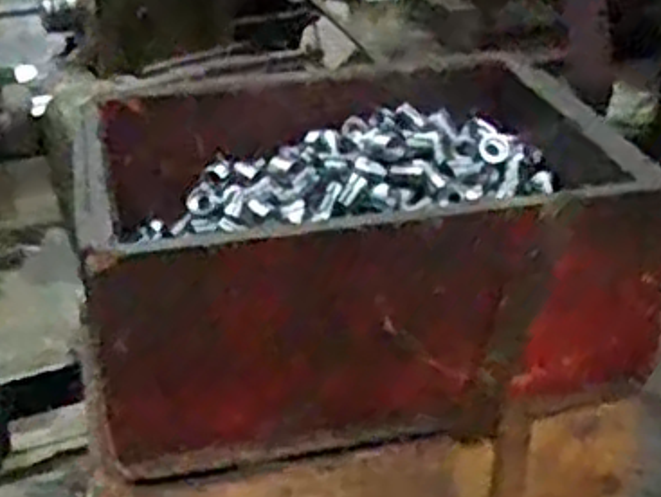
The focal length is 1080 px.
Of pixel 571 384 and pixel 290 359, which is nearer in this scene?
pixel 290 359

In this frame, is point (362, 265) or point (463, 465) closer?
point (362, 265)

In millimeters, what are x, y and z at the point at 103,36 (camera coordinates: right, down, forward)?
(-282, -263, 1316)

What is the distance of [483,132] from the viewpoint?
787 mm

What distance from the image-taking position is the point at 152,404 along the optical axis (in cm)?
63.0

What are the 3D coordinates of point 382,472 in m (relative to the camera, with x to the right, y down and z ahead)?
(0.033, 0.141, 0.693)

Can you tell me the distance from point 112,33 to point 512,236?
0.823m

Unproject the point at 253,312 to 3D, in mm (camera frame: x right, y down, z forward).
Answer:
(-44, 36, 613)

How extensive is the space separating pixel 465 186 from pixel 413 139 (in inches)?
1.97

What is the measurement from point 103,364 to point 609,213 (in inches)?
11.99

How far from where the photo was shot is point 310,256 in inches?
23.65

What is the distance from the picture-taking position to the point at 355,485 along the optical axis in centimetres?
69.3

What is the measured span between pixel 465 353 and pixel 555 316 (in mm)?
60

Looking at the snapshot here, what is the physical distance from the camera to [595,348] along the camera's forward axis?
691 millimetres

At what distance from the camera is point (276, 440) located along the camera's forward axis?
659mm

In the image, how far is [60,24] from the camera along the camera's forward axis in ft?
4.356

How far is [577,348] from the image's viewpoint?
27.02 inches

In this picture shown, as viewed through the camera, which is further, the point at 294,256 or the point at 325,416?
the point at 325,416

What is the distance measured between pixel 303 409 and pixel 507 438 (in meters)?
0.143

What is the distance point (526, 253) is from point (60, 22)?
87.3 cm

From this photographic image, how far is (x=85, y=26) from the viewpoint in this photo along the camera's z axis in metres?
1.319
